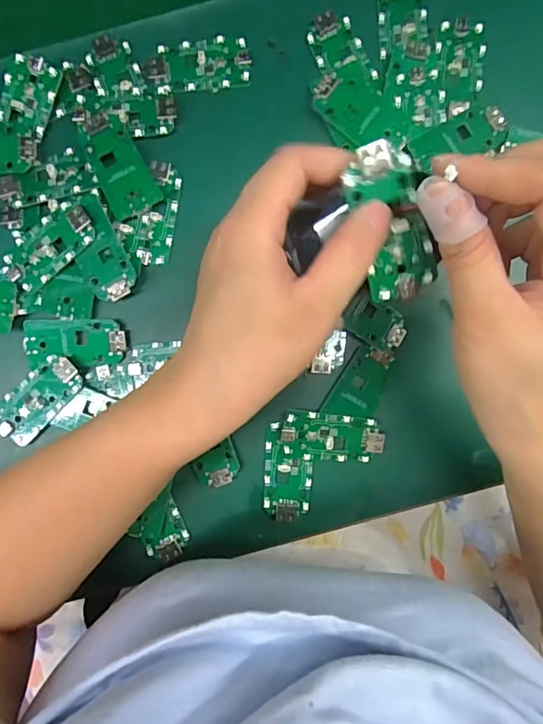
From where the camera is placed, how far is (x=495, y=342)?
17.6 centimetres

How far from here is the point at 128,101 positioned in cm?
29.0

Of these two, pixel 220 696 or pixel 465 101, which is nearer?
pixel 220 696

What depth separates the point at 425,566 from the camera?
340mm

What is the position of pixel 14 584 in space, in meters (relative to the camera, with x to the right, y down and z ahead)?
(-0.115, 0.100, 0.209)

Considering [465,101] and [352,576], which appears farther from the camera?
[465,101]

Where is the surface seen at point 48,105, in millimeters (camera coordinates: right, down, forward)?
(-139, -159, 289)

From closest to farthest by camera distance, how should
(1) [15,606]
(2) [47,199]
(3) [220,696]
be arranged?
(3) [220,696] < (1) [15,606] < (2) [47,199]

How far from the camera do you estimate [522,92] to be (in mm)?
295

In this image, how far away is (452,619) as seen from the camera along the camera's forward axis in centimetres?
20.2

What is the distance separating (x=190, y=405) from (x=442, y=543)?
0.914ft

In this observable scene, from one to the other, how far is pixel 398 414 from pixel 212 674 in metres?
0.187

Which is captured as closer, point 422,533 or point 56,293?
point 56,293

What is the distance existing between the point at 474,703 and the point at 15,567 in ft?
0.622

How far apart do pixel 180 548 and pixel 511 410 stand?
0.216 metres

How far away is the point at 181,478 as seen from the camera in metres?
0.297

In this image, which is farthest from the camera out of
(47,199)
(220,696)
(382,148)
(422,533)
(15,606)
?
(422,533)

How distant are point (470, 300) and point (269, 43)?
223 mm

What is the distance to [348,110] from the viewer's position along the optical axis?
28.5cm

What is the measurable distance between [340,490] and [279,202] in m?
0.190

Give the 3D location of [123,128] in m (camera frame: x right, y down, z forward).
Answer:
(-0.091, -0.144, 0.286)

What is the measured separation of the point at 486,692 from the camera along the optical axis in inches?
5.78

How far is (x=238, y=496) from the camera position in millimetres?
302
